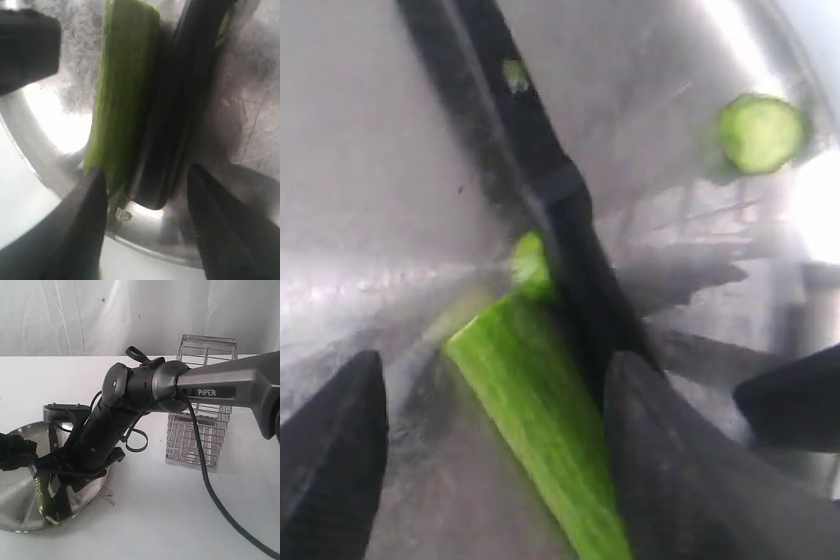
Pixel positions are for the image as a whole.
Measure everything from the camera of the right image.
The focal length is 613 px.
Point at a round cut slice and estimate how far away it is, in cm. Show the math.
Location: (760, 133)
Endpoints: (716, 134), (804, 134)
Apparent span = 804 - 716 = 88 px
Actual span ≈ 3.2 cm
Depth = focal length * actual span / apparent span = 613 * 3.2 / 88 = 22.3 cm
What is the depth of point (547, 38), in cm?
19.9
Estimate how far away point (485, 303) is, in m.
0.172
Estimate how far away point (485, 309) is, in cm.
16.4
